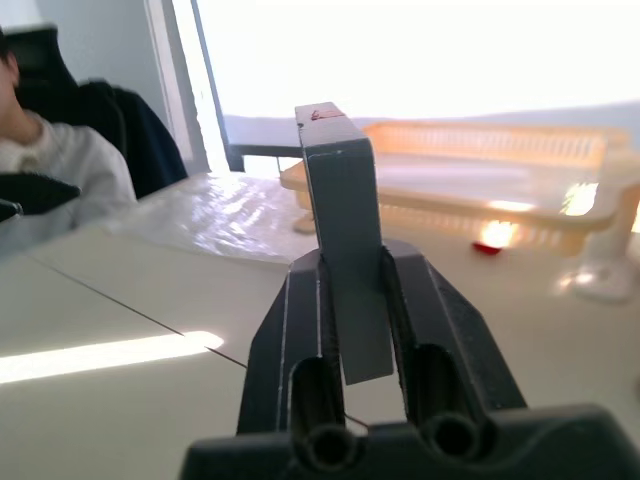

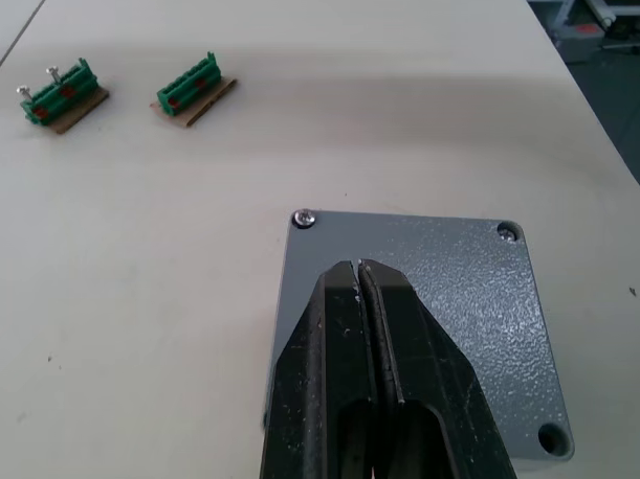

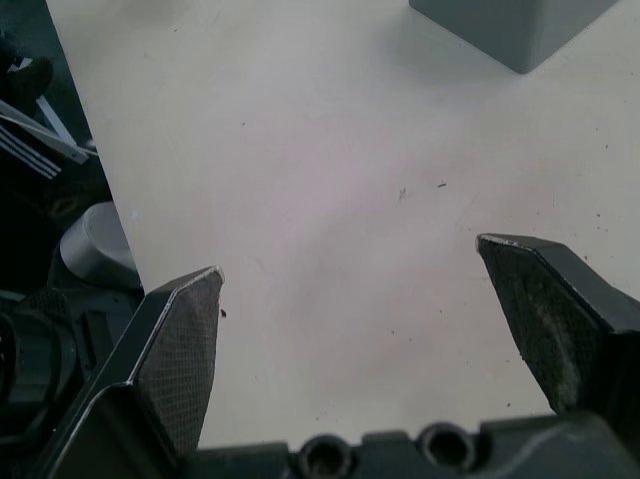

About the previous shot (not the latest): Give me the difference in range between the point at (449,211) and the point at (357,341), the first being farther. 14.1 centimeters.
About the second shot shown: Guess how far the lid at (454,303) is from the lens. 11.8 centimeters.
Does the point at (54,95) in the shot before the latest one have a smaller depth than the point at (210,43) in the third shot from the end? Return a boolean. True
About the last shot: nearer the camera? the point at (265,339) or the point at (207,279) The point at (207,279).
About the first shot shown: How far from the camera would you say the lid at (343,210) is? 9.2 centimeters.
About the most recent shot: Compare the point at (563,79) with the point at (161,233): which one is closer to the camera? The point at (563,79).
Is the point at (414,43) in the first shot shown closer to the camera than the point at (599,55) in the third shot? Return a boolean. False
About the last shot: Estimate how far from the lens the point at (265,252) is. 18.2 centimeters.
